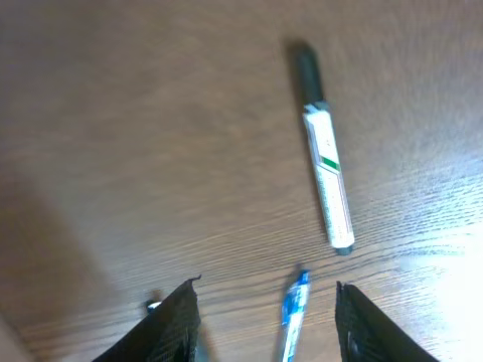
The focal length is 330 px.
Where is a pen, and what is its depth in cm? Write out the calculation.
Location: (317, 119)
Edges: (302, 45), (345, 254)
Span in the image = sqrt((345 - 302)**2 + (254 - 45)**2) = 213 px
Real span ~ 14.4 cm
Distance from the camera = focal length * real span / span in the image = 330 * 14.4 / 213 = 22.3 cm
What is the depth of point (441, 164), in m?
0.22
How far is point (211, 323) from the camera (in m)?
0.27
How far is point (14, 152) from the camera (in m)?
0.25
